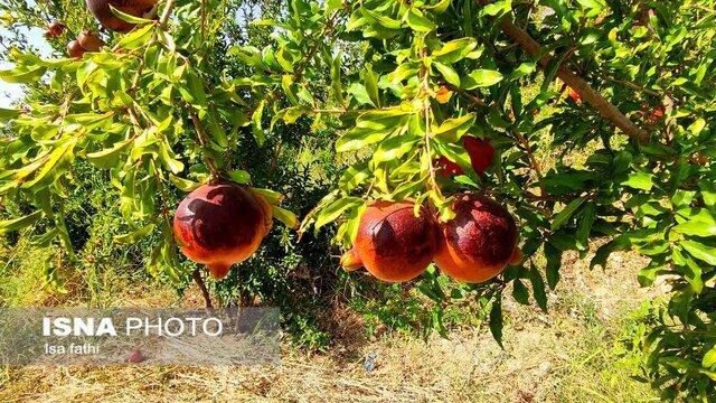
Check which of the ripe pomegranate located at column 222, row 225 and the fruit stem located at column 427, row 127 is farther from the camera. the ripe pomegranate
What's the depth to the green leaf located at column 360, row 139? 767 mm
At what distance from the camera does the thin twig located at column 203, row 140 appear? 803 mm
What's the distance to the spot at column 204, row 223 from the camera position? 814 mm
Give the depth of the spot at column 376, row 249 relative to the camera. 770 mm
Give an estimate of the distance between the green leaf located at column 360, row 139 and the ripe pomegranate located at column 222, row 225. 155 mm
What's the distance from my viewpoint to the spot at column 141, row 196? 791 mm
